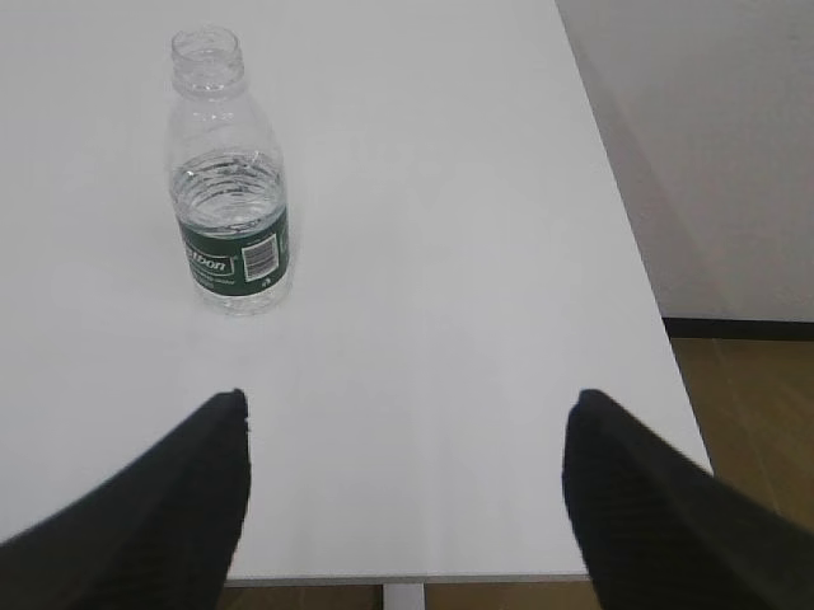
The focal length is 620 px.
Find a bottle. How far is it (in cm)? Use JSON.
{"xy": [230, 178], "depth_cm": 30.9}
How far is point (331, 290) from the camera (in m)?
0.409
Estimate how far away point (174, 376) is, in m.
0.360
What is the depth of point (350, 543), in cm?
31.6
